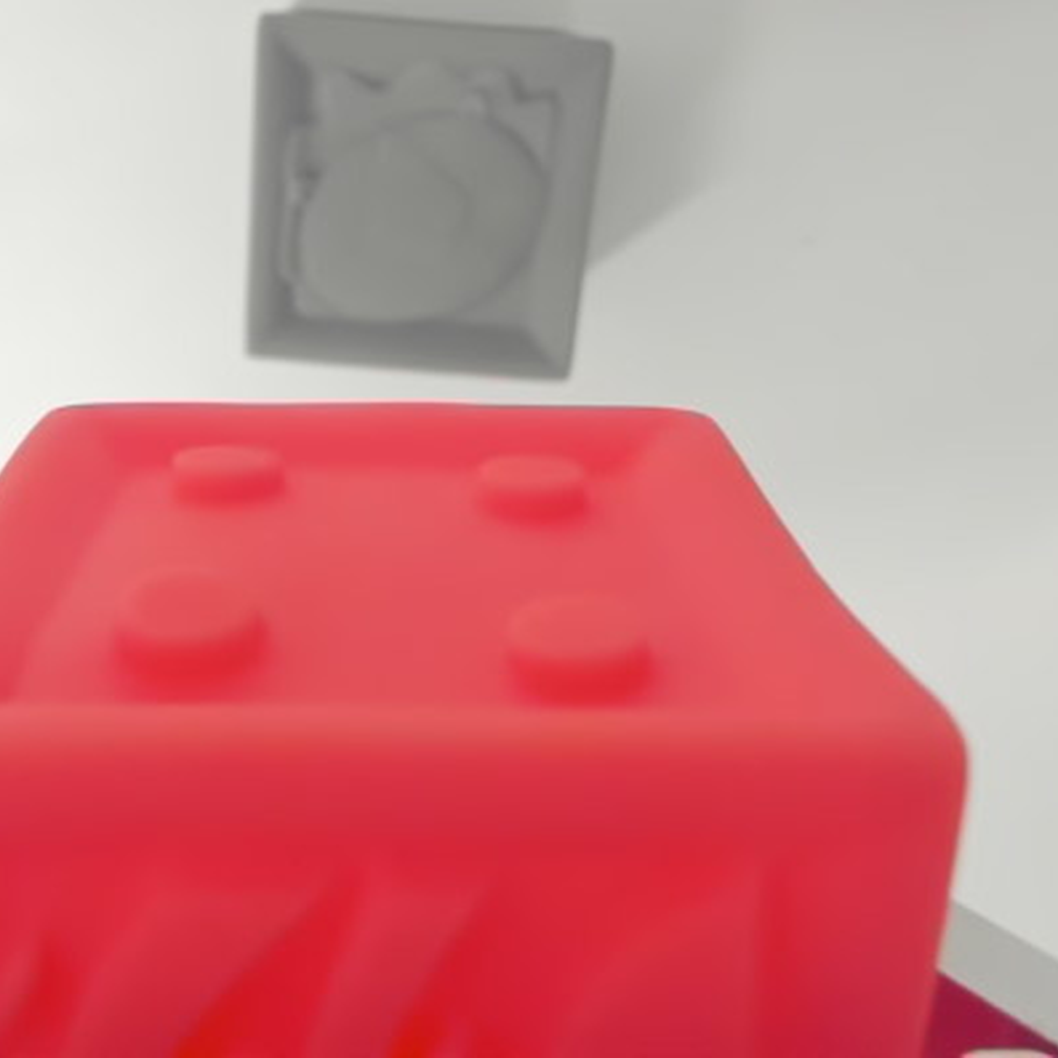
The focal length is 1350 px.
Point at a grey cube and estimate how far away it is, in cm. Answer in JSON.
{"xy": [427, 153], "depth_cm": 20.9}
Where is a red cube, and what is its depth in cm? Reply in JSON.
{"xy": [587, 811], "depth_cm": 6.7}
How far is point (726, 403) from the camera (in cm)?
27.5
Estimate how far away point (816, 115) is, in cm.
25.8
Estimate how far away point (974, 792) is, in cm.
30.0
